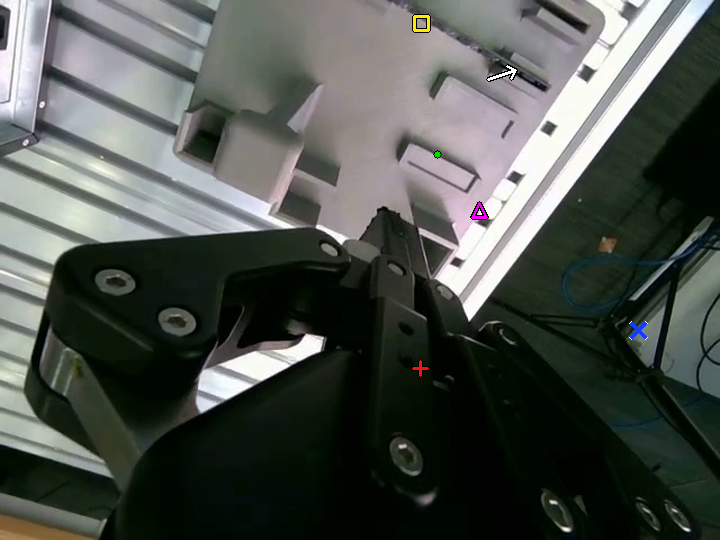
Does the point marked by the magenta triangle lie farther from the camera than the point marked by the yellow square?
yep
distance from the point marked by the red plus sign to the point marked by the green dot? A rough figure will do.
243 millimeters
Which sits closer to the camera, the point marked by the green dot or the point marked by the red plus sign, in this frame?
the point marked by the red plus sign
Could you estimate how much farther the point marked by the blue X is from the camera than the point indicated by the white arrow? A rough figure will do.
979 millimeters
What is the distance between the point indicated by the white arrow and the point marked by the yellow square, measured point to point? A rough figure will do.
65 millimeters
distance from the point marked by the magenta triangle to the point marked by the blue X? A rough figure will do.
1167 millimeters
